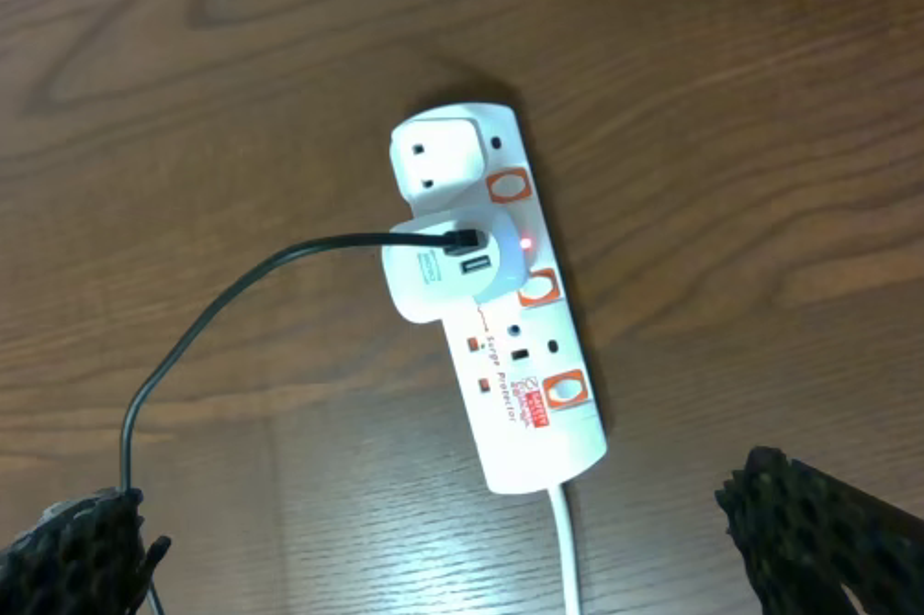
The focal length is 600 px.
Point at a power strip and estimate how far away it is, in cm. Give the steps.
Position in the image: (458, 149)
Opposite edges: (427, 112), (536, 490)
Span in the image = sqrt((536 - 427)**2 + (490 - 112)**2) = 393 px
Real span ~ 20.5 cm
Depth = focal length * real span / span in the image = 600 * 20.5 / 393 = 31.3 cm
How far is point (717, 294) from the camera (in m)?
0.310
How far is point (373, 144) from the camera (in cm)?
35.0
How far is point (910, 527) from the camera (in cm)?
6.5
